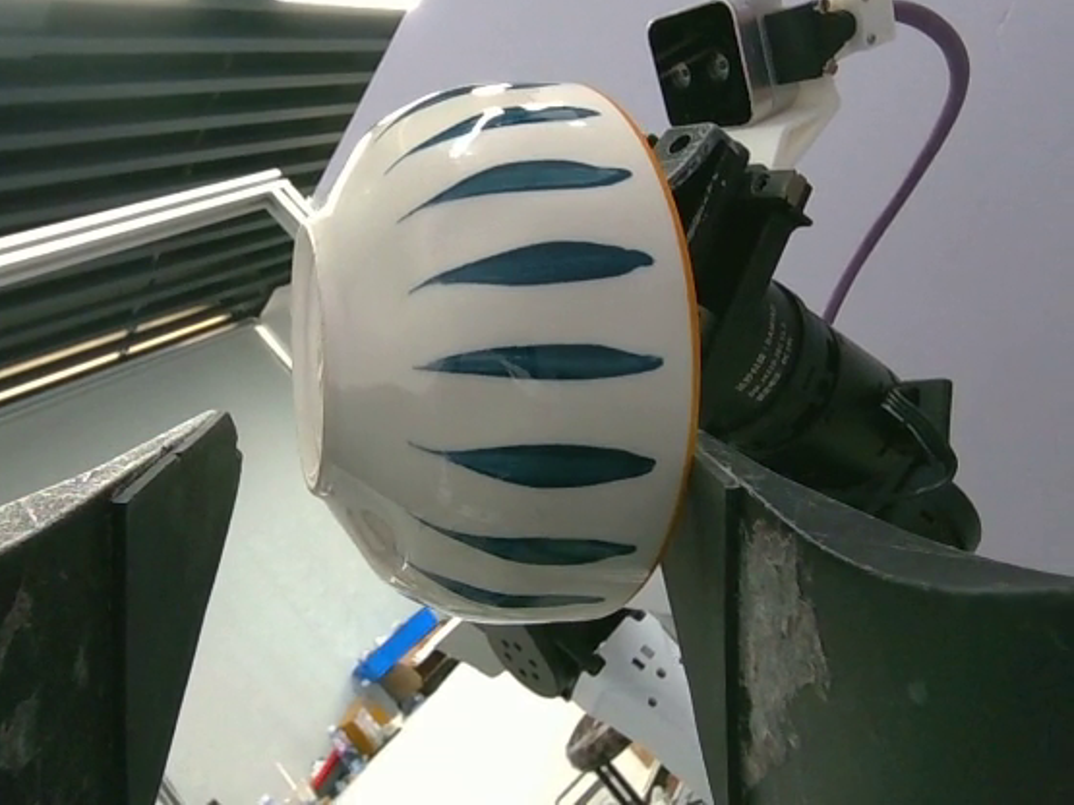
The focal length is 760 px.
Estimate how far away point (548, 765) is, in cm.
234.3
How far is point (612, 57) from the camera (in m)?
0.637
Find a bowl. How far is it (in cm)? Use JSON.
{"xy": [511, 360], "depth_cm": 11.0}
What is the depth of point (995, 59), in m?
0.485
